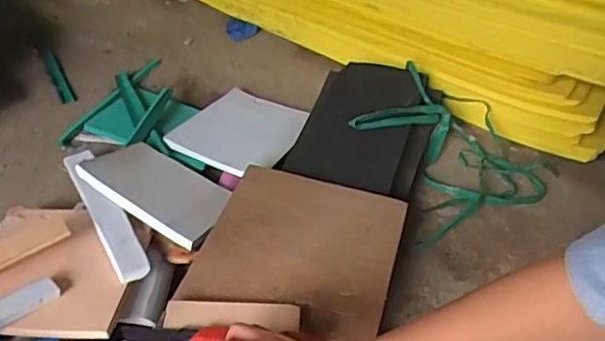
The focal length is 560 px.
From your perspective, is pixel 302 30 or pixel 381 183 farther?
pixel 302 30

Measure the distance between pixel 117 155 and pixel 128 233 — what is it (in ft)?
0.481

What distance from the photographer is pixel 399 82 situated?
101.9 centimetres

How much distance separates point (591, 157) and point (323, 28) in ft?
1.747

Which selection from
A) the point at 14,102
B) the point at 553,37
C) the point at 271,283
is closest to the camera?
the point at 271,283

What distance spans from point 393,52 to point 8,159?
2.220 feet

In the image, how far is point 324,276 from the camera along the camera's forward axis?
2.121 feet

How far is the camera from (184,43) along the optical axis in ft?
3.666

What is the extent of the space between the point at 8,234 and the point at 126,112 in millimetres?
298

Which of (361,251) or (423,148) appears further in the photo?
(423,148)

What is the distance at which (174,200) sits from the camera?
73.6cm

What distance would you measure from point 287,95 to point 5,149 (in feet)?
1.653

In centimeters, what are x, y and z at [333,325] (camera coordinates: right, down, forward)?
(3.4, 16.8, 60.6)

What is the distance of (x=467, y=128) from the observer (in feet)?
3.229

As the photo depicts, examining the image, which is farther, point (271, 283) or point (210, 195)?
point (210, 195)

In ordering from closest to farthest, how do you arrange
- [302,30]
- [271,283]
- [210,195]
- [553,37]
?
[271,283] < [210,195] < [553,37] < [302,30]

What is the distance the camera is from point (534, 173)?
896 millimetres

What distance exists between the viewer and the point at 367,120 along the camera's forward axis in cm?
87.2

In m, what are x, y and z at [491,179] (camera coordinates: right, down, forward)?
(0.308, 0.015, 0.910)

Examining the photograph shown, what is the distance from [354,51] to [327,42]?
69mm

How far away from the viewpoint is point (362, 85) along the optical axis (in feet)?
3.344

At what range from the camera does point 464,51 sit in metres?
0.972

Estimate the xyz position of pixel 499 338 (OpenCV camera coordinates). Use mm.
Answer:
(134, 115, 381)
